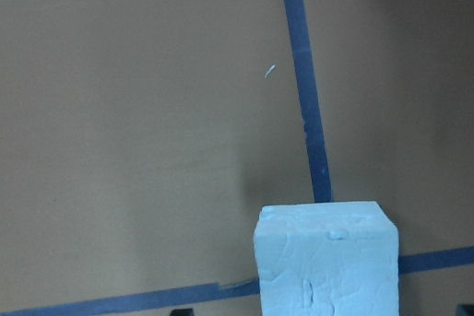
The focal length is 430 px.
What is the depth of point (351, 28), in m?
0.215
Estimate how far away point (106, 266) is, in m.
0.233
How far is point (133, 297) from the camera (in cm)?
23.4
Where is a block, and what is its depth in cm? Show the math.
Location: (328, 286)
Opposite edges: (260, 291), (397, 285)
Size in the image = √((397 − 260)² + (291 − 285)²) = 137 px
Physical size ≈ 5.5 cm
Distance = focal length × physical size / size in the image = 430 × 5.5 / 137 = 17.3 cm
